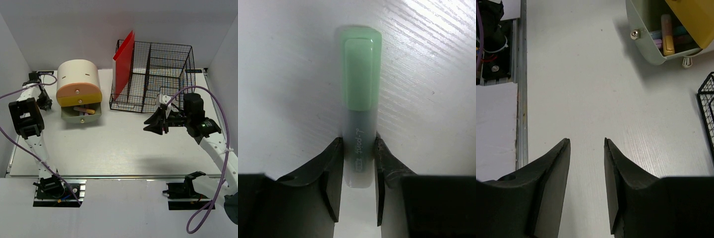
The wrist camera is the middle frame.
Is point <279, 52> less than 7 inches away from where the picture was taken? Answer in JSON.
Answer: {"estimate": true}
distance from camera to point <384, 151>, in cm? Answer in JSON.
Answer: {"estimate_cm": 11.2}
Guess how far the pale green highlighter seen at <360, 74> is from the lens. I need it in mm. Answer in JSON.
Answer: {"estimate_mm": 113}
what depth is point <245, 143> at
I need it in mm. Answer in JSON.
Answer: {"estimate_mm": 156}
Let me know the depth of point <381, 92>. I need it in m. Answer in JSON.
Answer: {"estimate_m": 0.129}
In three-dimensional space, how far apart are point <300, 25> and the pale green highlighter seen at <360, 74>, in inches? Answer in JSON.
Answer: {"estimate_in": 1.7}
